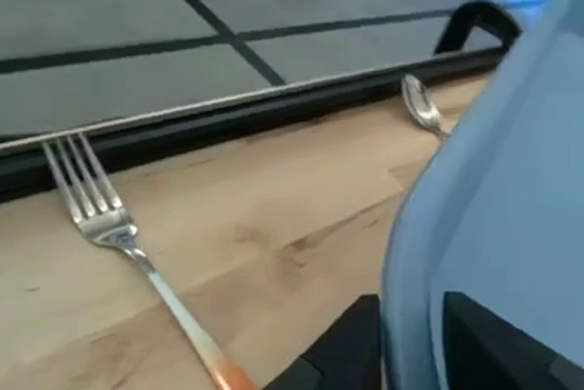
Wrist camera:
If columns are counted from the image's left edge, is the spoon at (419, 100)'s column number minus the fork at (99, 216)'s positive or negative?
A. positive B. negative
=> A
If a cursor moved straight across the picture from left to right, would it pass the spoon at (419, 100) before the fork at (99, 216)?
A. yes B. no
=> B
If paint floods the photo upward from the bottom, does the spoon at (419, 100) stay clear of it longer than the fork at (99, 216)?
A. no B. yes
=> B
